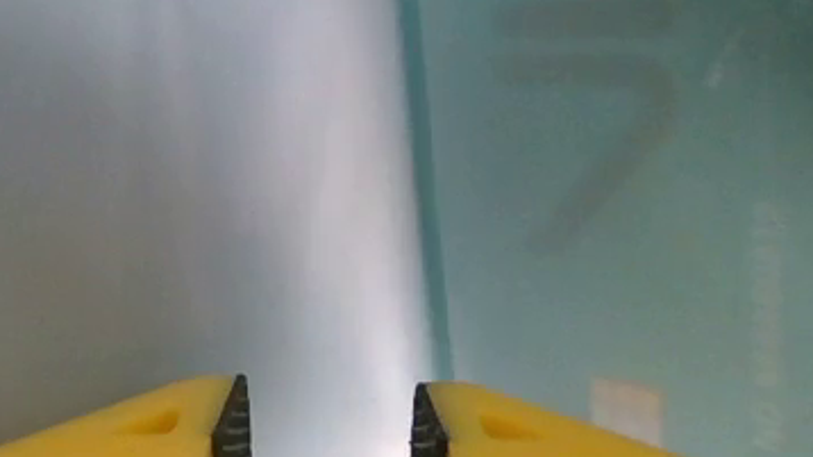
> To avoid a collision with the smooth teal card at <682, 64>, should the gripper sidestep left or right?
left
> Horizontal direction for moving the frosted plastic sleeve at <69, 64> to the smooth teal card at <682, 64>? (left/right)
right
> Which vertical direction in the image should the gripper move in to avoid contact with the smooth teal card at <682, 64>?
down
